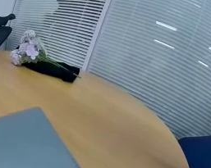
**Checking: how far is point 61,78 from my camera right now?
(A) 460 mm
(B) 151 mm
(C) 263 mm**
(A) 460 mm

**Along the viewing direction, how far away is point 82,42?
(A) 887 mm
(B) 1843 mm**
(A) 887 mm

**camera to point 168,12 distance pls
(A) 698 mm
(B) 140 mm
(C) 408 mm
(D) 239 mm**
(A) 698 mm

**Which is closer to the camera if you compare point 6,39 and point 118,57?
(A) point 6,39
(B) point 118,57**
(B) point 118,57

